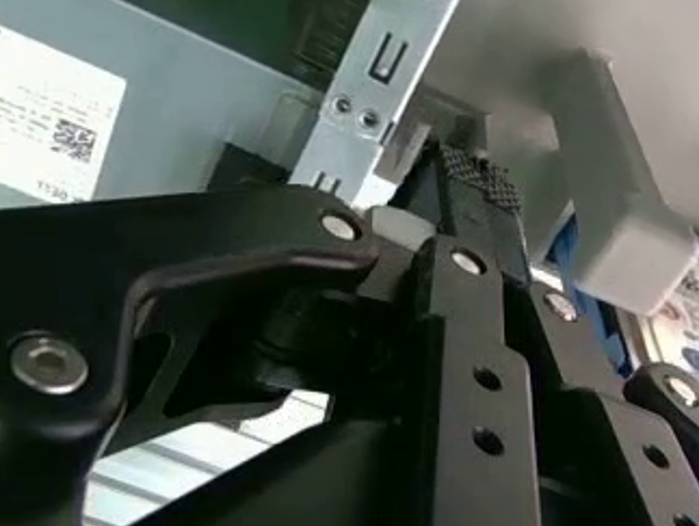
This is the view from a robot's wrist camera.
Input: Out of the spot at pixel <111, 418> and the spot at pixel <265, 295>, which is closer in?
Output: spot at pixel <111, 418>
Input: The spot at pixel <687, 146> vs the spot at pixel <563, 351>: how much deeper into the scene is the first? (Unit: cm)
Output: 25.1
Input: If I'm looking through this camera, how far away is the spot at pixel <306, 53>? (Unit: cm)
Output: 21.9
